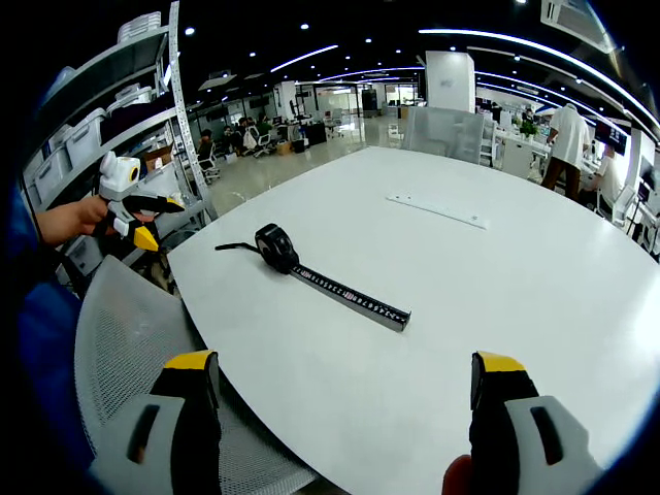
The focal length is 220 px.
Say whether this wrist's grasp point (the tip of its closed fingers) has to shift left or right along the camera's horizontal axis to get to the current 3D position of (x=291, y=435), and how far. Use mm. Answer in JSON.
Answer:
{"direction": "left", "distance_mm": 61}

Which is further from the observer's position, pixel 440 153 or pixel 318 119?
pixel 318 119

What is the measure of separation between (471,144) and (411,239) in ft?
2.90

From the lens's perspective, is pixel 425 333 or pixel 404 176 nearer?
pixel 425 333

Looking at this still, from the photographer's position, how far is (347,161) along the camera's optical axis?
966mm

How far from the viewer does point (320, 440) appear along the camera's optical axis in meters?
0.19

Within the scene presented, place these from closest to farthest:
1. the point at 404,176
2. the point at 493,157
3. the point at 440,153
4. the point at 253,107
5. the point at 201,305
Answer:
the point at 201,305 → the point at 404,176 → the point at 440,153 → the point at 493,157 → the point at 253,107

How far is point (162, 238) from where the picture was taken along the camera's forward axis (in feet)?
2.84

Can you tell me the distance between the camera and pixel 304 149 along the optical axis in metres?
4.50

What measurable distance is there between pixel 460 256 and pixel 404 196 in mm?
288

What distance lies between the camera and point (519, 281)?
320 millimetres

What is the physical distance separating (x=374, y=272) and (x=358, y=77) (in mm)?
7284

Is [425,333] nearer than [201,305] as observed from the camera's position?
Yes

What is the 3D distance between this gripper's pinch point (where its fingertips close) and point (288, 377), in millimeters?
185

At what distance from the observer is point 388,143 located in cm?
409.8

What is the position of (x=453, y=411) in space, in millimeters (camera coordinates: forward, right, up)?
(189, 141, -196)

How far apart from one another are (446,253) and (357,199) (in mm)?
318

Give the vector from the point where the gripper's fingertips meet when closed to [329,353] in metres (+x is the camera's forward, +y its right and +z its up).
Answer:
(0.158, -0.017, -0.078)

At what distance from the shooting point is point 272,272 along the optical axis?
1.399ft

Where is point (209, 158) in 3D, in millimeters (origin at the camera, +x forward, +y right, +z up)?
(3619, -2631, 1940)

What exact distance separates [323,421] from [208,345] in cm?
22.6

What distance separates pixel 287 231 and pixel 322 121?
5364 mm

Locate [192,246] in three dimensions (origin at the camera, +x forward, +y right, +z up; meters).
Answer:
(0.555, -0.440, 0.018)

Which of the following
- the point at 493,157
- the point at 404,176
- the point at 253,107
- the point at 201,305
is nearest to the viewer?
the point at 201,305

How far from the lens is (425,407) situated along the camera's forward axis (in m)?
0.20

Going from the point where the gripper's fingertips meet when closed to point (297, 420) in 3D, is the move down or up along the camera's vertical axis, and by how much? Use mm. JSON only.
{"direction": "down", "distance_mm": 145}

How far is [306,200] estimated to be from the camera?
667 millimetres
